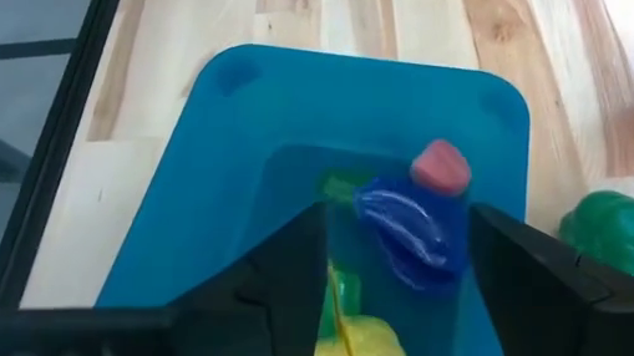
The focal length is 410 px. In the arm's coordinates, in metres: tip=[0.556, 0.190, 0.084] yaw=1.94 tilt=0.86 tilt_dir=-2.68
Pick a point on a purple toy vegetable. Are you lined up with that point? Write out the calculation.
Purple toy vegetable: at (405, 232)
Going straight down, the gripper lands at: (412, 273)
Error right in the picture ≈ -0.002 m
Error up in the picture ≈ 0.015 m
Picture right, in the arm's axes = (cos(yaw), sin(yaw)) = (cos(1.94), sin(1.94)) = (-0.361, 0.933)
Picture up, in the arm's axes = (-sin(yaw), cos(yaw)) = (-0.933, -0.361)
Move = error right × picture right + error up × picture up = -0.002 × (-0.361, 0.933) + 0.015 × (-0.933, -0.361) = (-0.013, -0.007) m
Target = tip + move = (0.556, 0.190) + (-0.013, -0.007) = (0.543, 0.183) m
Length of the move = √((-0.013)² + (-0.007)²) = 0.015 m
Lined up (within 0.02 m)? 0.015 < 0.02, so yes
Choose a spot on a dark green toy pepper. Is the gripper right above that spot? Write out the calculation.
Dark green toy pepper: at (632, 238)
Going straight down, the gripper lands at: (412, 273)
Error right in the picture ≈ 0.081 m
Error up in the picture ≈ 0.006 m
Picture right, in the arm's axes = (cos(yaw), sin(yaw)) = (cos(1.94), sin(1.94)) = (-0.361, 0.933)
Picture up, in the arm's axes = (-sin(yaw), cos(yaw)) = (-0.933, -0.361)
Move = error right × picture right + error up × picture up = 0.081 × (-0.361, 0.933) + 0.006 × (-0.933, -0.361) = (-0.035, 0.073) m
Target = tip + move = (0.556, 0.190) + (-0.035, 0.073) = (0.521, 0.263) m
Length of the move = √((-0.035)² + 0.073²) = 0.081 m
Lined up (within 0.02 m)? 0.081 ≥ 0.02, so no
